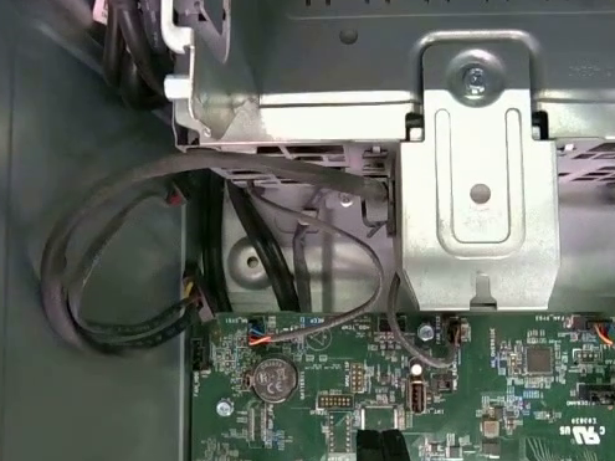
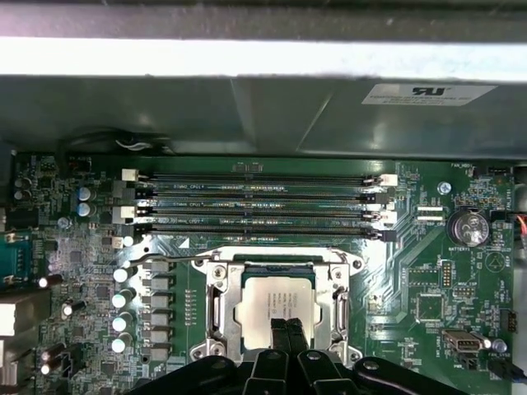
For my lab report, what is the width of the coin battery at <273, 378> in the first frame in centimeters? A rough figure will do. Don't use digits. Two centimetres.
